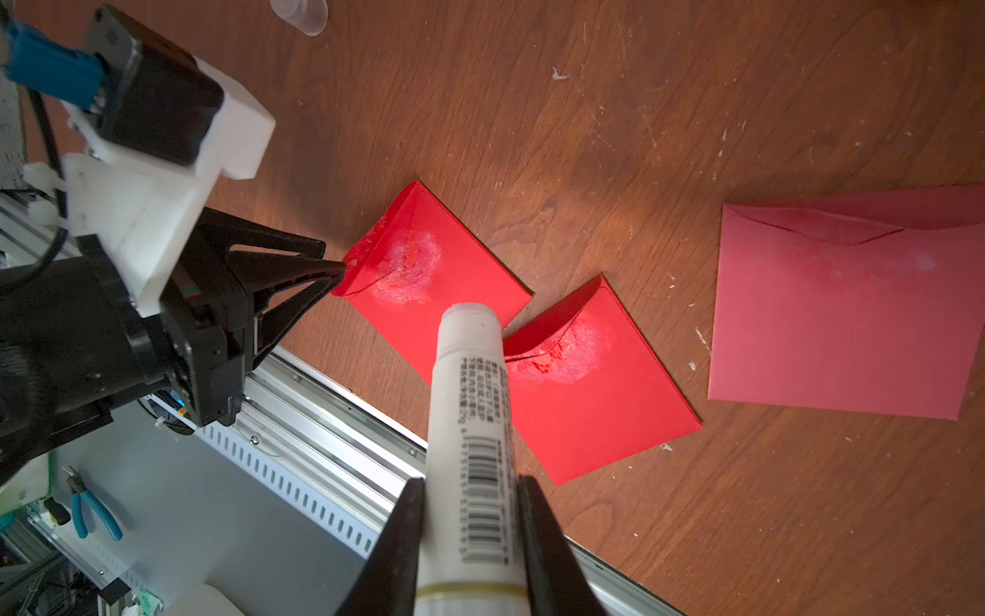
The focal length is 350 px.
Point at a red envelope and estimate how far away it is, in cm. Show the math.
Location: (849, 306)
Edge pixels: (842, 410), (859, 194)
Size in the image = sqrt((859 - 842)^2 + (410 - 194)^2) = 217 px
Real size ≈ 10.8 cm
Depth = focal length * real size / size in the image = 350 * 10.8 / 217 = 17.4 cm
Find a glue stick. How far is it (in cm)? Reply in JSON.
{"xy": [470, 565], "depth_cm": 6.5}
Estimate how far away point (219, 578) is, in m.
0.437
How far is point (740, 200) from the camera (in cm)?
18.4
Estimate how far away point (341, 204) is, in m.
0.259
